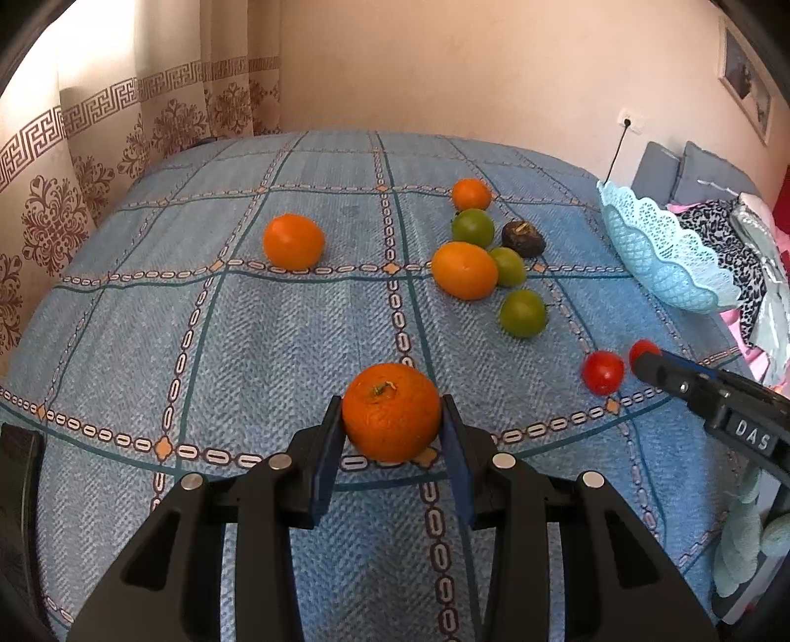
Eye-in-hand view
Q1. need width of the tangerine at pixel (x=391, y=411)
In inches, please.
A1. Close to 1.4 in.

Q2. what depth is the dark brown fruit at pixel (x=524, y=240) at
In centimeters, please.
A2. Close to 22.7 cm.

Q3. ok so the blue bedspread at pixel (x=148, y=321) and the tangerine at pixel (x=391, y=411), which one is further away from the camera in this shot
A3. That's the blue bedspread.

